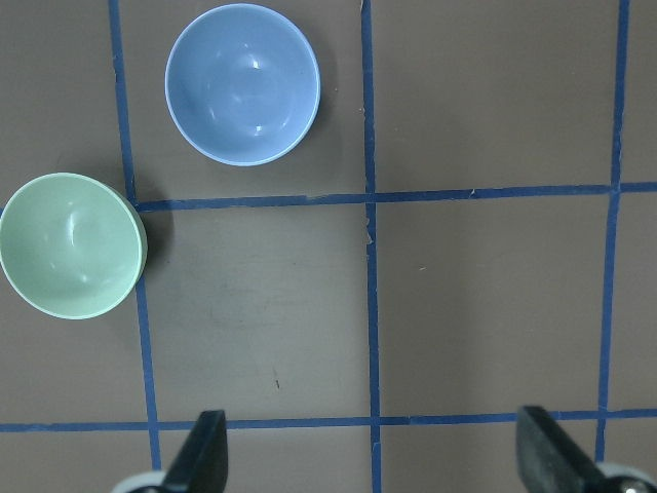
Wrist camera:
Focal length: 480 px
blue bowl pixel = <243, 83>
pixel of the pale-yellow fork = not in the image
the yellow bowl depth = no yellow bowl in view
